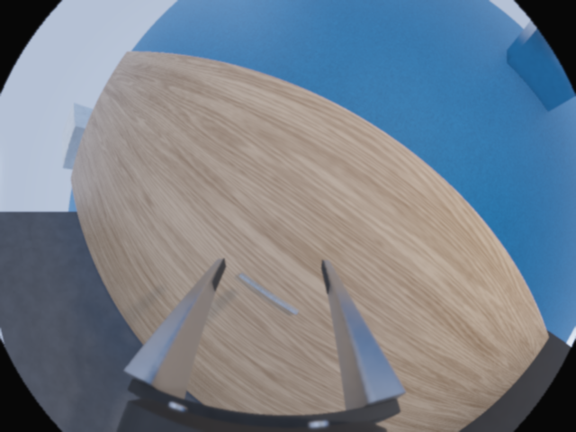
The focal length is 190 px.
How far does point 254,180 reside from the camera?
0.641 ft

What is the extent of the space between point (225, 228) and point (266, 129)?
0.12 metres

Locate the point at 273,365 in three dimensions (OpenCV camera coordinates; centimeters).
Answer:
(-1.9, 18.9, 19.3)

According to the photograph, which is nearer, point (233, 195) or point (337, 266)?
point (337, 266)

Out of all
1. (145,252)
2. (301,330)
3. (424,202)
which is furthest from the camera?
(145,252)

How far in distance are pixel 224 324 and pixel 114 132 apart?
462 mm

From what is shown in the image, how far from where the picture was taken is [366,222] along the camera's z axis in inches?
6.62

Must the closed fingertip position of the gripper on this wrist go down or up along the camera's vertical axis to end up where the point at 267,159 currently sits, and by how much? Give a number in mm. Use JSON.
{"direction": "up", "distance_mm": 89}

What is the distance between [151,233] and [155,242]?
1.5 cm

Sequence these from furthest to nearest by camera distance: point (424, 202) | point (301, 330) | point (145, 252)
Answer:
1. point (145, 252)
2. point (301, 330)
3. point (424, 202)

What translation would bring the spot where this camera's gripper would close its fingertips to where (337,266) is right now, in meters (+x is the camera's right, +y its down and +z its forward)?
(0.056, 0.017, 0.052)

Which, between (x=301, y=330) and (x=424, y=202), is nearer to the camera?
(x=424, y=202)

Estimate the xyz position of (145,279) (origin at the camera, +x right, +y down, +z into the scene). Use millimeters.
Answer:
(-236, 105, 249)

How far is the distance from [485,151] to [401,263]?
136.7cm

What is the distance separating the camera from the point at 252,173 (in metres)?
0.20

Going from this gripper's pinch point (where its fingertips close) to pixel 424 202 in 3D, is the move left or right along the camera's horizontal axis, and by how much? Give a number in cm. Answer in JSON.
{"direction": "right", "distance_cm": 14.0}

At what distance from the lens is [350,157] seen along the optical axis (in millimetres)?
171

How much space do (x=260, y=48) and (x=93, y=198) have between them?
151.5 cm

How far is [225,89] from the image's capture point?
0.678ft

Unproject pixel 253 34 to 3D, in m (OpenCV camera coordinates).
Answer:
(-0.296, -1.547, 1.122)

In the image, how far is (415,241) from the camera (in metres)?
0.16

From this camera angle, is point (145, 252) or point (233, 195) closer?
point (233, 195)

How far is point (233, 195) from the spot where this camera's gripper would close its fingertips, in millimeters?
106

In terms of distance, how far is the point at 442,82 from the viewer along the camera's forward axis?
2.566 feet

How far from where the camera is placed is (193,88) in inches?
8.74

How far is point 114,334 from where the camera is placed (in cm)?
32.6

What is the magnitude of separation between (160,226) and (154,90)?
26.3 cm
